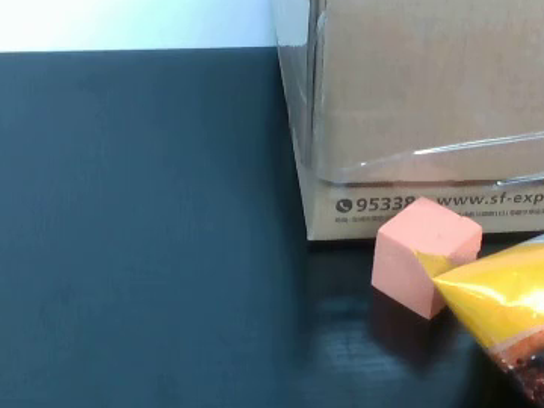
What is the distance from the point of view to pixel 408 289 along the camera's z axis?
0.42 m

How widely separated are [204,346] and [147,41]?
0.28 m

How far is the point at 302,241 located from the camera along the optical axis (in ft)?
1.53

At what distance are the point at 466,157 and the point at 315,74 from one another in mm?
87

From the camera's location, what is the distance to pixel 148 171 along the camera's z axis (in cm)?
51.5

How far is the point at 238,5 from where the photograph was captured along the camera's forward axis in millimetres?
615

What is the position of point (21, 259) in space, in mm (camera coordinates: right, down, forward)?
(-123, 27, 454)

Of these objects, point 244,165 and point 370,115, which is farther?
point 244,165

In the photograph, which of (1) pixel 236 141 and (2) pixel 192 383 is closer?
(2) pixel 192 383

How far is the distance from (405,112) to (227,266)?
0.12m

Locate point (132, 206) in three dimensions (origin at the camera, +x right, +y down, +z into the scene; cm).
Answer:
(-7.4, 0.1, 48.9)

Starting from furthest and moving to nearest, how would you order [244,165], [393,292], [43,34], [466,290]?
[43,34]
[244,165]
[393,292]
[466,290]

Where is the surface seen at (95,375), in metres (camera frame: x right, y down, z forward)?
(-0.076, 0.074, 0.393)

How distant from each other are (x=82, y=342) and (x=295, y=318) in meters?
0.10

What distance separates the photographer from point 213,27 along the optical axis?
0.62 m

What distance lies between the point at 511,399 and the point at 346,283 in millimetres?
99

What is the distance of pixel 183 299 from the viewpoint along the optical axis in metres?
0.43

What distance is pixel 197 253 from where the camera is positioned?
0.46 meters

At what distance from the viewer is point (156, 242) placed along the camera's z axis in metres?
0.47

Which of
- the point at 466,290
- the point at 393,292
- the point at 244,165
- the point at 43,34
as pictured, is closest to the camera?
the point at 466,290

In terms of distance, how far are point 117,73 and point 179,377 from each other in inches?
10.59

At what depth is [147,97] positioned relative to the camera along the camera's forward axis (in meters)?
0.58

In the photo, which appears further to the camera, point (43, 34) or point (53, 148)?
point (43, 34)
